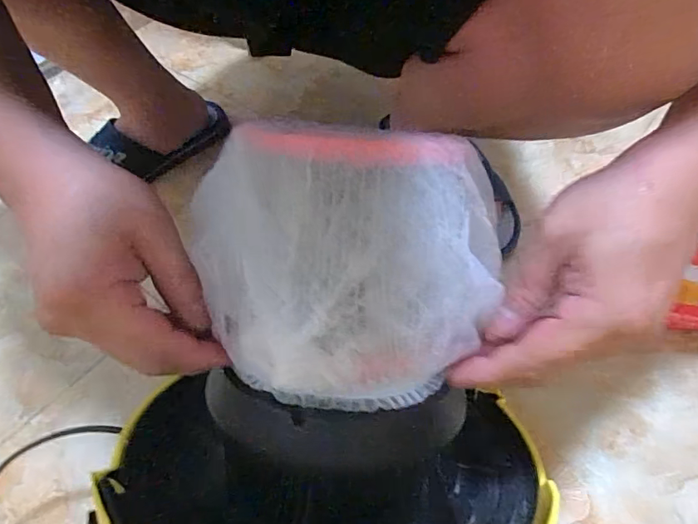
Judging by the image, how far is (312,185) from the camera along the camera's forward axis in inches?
8.24

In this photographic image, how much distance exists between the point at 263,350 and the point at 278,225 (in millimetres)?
59

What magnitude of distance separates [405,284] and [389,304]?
1.1cm

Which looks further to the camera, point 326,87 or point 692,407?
point 326,87

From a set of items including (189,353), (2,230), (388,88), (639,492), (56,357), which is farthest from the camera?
(388,88)

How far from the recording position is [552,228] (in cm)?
23.4

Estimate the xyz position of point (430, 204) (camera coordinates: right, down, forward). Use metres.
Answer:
(0.035, -0.025, 0.209)

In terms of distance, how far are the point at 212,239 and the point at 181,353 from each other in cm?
5.9

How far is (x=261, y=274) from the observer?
21.6 centimetres

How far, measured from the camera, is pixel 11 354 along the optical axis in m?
0.511

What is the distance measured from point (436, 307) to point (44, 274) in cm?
17.6

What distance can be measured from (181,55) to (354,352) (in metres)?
0.817

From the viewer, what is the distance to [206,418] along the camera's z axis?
0.287m

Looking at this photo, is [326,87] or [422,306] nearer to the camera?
[422,306]

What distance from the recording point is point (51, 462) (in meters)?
0.444

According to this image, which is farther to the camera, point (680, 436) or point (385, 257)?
point (680, 436)

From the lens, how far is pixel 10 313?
1.781ft

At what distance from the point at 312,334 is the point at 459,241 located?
77 millimetres

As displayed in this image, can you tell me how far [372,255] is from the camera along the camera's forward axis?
8.24 inches

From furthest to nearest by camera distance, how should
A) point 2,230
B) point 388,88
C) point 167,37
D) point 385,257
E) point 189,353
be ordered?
point 167,37
point 388,88
point 2,230
point 189,353
point 385,257

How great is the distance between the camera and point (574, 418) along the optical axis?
426 mm

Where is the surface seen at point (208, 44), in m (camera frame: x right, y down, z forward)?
(-0.255, -0.393, 0.872)

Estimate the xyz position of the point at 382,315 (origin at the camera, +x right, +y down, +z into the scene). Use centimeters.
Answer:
(1.5, 2.4, 21.7)
